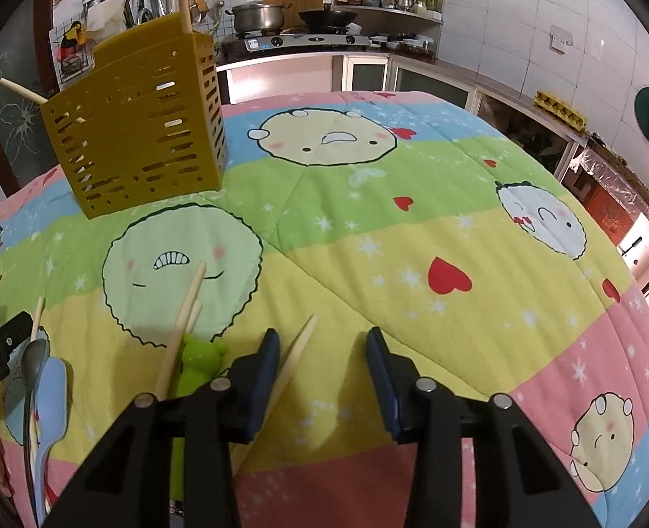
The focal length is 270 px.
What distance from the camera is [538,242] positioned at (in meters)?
0.154

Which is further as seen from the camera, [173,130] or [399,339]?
[173,130]

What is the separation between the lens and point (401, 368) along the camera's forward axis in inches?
3.30

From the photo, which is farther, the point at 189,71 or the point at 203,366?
the point at 189,71

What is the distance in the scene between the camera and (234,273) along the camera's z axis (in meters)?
0.145

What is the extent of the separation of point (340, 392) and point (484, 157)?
0.263 meters

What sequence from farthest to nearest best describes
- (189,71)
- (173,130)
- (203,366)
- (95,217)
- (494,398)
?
(95,217) > (173,130) > (189,71) > (203,366) > (494,398)

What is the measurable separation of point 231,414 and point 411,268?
0.386 ft

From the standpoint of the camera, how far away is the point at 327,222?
16.9cm

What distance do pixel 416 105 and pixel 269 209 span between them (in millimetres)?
297

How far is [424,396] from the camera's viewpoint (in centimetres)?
6.7

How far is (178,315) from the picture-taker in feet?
0.414

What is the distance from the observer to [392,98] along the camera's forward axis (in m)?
0.338

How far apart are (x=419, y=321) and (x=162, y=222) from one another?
0.597 ft

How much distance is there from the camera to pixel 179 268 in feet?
0.475

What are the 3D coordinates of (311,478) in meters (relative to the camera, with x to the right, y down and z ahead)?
(-0.005, 0.086, 0.082)

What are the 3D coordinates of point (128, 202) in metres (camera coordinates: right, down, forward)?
(-0.173, -0.055, 0.185)

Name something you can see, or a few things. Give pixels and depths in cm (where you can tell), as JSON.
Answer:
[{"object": "blue spoon", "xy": [53, 401]}, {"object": "metal spoon", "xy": [34, 362]}, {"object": "single chopstick", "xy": [297, 356], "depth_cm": 11.7}, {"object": "green utensil", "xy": [198, 362], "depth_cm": 10.4}, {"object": "pot", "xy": [261, 18]}]
